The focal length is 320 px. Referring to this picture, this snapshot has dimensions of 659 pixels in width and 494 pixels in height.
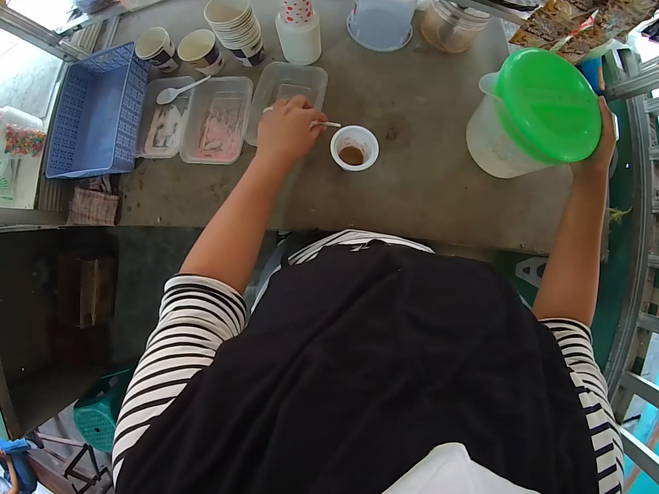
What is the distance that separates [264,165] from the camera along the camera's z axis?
0.412m

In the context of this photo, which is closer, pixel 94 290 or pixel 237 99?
pixel 237 99

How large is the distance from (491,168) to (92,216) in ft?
2.533

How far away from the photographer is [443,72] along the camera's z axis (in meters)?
0.537

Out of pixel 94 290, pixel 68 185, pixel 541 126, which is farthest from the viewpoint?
pixel 94 290

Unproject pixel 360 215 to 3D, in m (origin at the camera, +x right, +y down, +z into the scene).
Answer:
(0.053, -0.055, 0.551)

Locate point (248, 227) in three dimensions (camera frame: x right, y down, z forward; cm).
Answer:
(-10.1, -2.6, 39.1)

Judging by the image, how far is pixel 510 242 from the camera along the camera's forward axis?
1.789 ft

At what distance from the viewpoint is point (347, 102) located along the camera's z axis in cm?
54.2

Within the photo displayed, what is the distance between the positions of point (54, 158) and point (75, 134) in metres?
0.084

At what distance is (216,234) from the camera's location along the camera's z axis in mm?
377

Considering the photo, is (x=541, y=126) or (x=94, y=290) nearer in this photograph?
(x=541, y=126)

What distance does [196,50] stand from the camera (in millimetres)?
505

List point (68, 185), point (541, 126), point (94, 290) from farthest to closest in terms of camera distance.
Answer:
point (94, 290)
point (68, 185)
point (541, 126)

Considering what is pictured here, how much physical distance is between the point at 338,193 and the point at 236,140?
211 mm

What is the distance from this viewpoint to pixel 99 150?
0.557 meters

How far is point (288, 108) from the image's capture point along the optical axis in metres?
0.439

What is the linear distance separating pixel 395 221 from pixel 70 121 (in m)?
0.739

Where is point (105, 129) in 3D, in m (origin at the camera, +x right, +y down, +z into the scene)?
(-0.515, -0.294, 0.574)

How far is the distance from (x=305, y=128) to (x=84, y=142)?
1.724 feet

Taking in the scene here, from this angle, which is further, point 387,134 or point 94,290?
point 94,290

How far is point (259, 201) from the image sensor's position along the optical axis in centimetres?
40.3

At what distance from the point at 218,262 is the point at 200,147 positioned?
29.7cm
